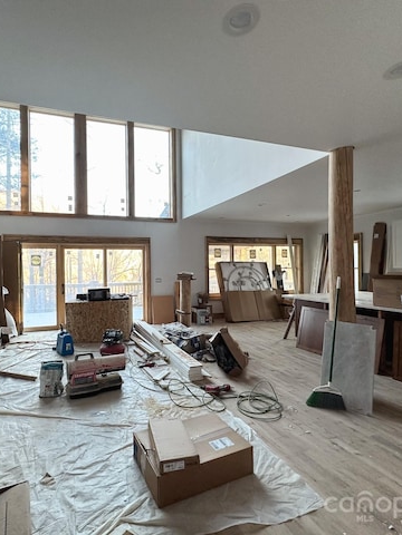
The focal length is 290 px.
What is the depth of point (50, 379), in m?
2.951
